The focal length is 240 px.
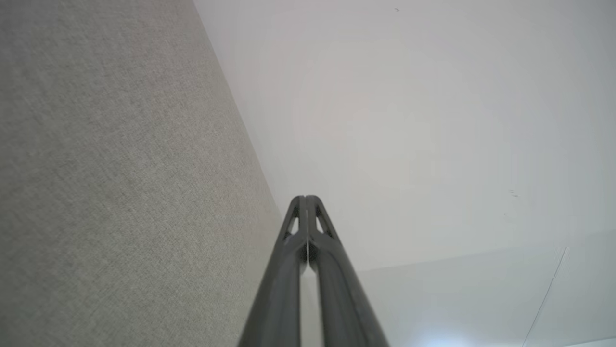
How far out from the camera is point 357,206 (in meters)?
0.726

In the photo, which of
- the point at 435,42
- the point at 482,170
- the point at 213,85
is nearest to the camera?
the point at 213,85

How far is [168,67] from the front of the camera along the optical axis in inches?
9.10

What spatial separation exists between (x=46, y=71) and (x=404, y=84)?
1.801 feet

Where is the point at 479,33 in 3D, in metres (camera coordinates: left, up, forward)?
(-0.332, 0.257, 0.447)

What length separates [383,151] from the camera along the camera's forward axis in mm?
617

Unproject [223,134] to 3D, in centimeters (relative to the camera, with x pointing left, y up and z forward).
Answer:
(10.8, 4.0, 29.9)

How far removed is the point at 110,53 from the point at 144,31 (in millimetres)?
56

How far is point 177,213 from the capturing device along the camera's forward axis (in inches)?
7.90

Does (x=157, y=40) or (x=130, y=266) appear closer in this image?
(x=130, y=266)

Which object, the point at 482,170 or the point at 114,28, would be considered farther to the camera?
the point at 482,170

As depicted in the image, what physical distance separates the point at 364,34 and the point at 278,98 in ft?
0.752

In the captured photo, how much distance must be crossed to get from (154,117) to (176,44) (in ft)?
0.358

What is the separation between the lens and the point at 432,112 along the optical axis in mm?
547

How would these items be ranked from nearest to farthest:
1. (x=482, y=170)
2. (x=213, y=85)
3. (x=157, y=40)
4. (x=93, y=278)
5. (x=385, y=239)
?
(x=93, y=278) → (x=157, y=40) → (x=213, y=85) → (x=482, y=170) → (x=385, y=239)

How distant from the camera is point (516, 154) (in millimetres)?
565

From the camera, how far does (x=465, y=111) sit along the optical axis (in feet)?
1.737

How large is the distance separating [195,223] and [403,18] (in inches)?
19.73

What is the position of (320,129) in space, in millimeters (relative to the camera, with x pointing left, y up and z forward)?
(-32, 92, 602)

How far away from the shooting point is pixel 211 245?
230 millimetres

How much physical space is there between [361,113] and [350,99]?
0.149 ft

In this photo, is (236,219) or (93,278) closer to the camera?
(93,278)

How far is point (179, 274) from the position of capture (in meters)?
0.191
